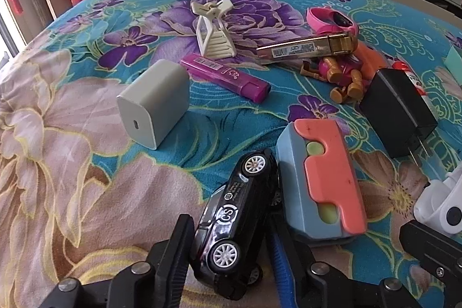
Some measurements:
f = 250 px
I'm about to grab the black toy car at 237,223. How wide is it, in meters? A rough figure will do. Leave out the unit.
Answer:
0.03
Depth comparison between the flowered cloth at 32,178 and the black toy car at 237,223: which is farther?
Answer:
flowered cloth
